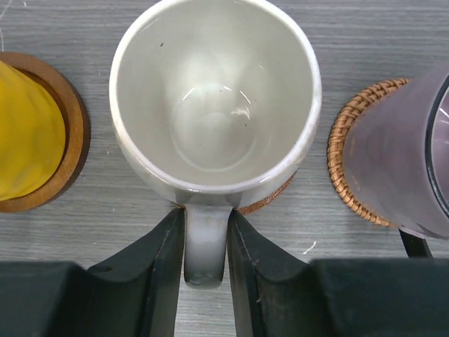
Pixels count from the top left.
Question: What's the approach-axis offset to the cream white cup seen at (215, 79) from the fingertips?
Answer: About 5cm along the axis.

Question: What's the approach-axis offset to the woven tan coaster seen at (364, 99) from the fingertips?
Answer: About 8cm along the axis.

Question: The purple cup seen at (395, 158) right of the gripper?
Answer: Yes

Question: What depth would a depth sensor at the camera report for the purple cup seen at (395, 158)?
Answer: Depth: 12cm.

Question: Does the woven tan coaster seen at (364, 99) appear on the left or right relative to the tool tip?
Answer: My answer: right.

